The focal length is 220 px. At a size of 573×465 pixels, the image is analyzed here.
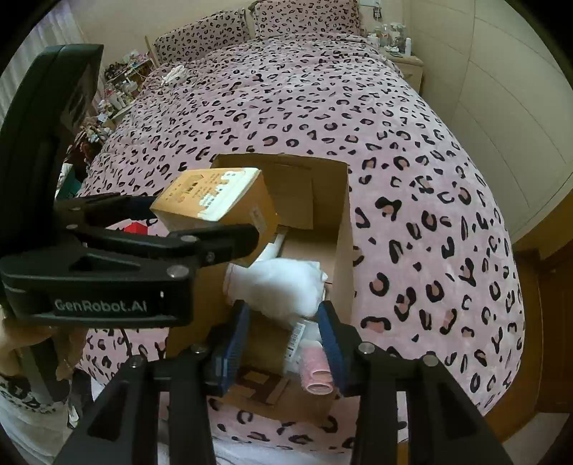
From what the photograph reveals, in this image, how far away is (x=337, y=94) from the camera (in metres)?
0.515

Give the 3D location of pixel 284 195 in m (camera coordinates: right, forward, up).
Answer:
(0.003, 0.262, 0.063)

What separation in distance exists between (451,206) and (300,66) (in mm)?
780

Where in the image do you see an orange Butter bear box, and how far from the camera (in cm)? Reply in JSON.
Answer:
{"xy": [215, 204], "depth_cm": 11.7}

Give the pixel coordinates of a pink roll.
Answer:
(317, 372)

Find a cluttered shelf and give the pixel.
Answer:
(118,89)

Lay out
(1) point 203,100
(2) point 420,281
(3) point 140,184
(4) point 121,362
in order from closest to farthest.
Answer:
(2) point 420,281, (4) point 121,362, (3) point 140,184, (1) point 203,100

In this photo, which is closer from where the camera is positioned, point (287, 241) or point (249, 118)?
point (287, 241)

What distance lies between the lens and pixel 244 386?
17.5 cm

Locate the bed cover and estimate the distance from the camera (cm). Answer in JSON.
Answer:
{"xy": [322, 89], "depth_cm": 53.9}

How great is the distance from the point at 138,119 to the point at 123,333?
3.189 ft

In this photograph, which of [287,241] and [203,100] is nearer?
[287,241]

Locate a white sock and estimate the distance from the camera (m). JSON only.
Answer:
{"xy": [276, 286], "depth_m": 0.256}

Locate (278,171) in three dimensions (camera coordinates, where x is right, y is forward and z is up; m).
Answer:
(-0.003, 0.226, 0.081)

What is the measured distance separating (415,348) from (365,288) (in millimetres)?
124

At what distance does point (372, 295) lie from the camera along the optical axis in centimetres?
29.6

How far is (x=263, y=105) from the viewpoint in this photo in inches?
21.10

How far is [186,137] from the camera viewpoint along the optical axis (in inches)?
20.99

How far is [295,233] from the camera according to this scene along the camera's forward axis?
34.8cm

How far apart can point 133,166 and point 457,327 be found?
895 mm

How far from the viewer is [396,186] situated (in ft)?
1.126

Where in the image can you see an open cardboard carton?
(343, 233)

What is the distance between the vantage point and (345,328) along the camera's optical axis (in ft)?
0.313
